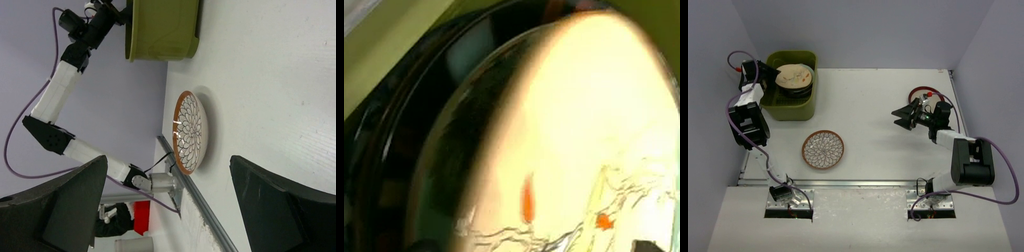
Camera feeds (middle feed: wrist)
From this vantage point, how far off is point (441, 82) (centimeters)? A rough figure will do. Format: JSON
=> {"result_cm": 21}
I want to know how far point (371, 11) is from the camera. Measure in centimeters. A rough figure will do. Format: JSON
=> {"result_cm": 11}
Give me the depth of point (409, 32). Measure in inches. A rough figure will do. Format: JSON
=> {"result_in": 4}
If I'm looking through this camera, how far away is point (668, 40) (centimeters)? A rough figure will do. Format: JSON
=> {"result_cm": 28}
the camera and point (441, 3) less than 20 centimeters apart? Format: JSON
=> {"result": true}
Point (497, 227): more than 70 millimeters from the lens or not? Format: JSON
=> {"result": true}
